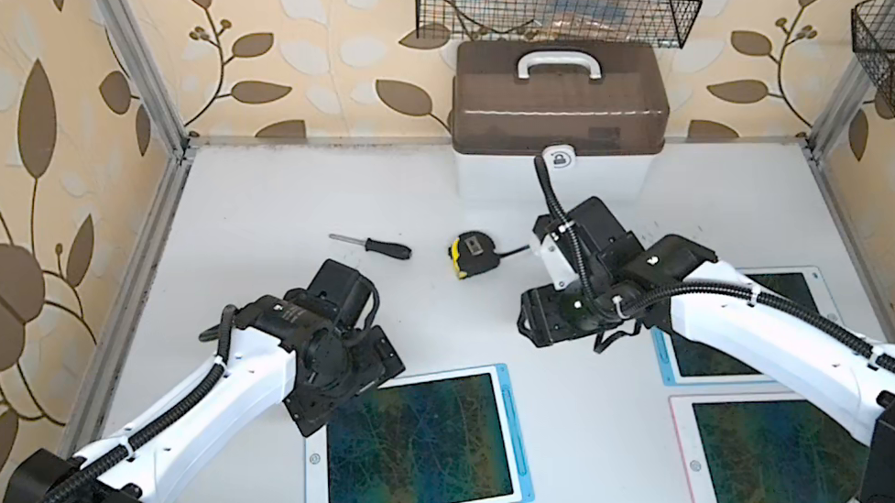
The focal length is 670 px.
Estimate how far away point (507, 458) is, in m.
0.873
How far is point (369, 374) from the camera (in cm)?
76.4
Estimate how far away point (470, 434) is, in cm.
89.5
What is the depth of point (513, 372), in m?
0.949
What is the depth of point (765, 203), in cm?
113.8
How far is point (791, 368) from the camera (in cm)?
51.4
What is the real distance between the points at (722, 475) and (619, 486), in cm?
13.1
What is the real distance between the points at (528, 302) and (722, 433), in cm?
34.9
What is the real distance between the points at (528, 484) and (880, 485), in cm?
46.5
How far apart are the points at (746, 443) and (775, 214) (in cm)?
43.0
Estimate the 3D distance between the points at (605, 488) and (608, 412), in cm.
10.0
